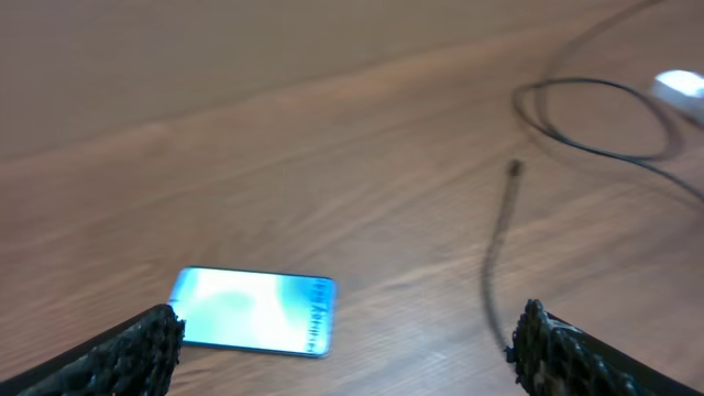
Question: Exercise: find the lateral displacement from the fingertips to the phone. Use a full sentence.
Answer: The side offset from the fingertips to the phone works out to 9.3 cm left.

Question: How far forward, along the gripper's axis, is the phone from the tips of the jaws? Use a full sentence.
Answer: In the pointing direction, the distance still to close between the jaws and the phone is 18.4 cm.

